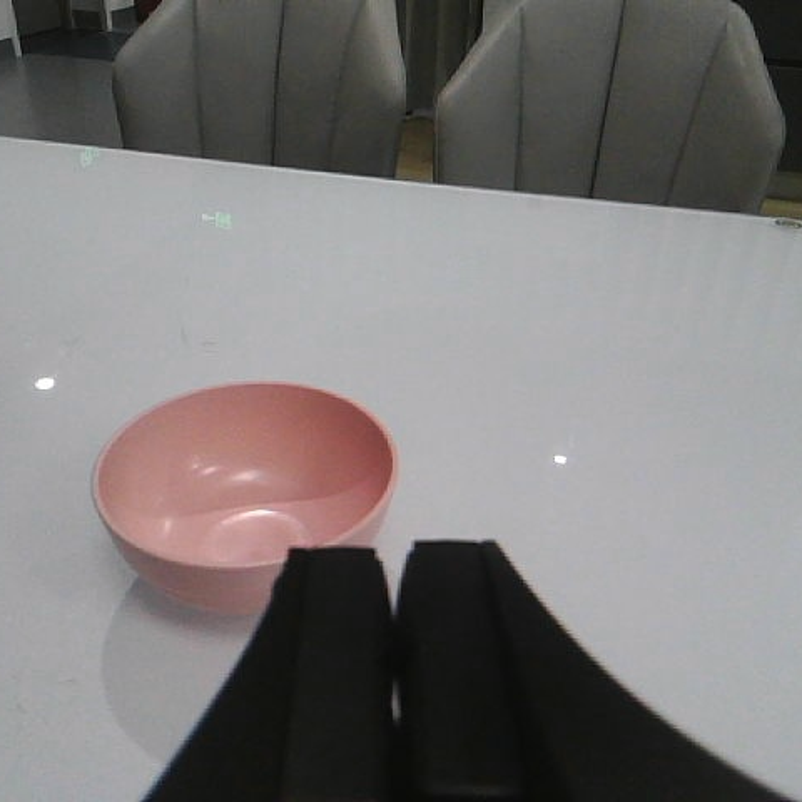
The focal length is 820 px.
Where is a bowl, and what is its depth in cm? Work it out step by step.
Location: (229, 477)
Edges: (126, 557), (366, 411)
Apparent size = √((366 − 126)² + (557 − 411)²) = 281 px
True size ≈ 13.3 cm
Distance from the camera = focal length × true size ÷ apparent size = 820 × 13.3 ÷ 281 = 38.8 cm
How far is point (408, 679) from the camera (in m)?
0.094
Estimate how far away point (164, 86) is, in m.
1.305
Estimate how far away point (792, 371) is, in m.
0.565
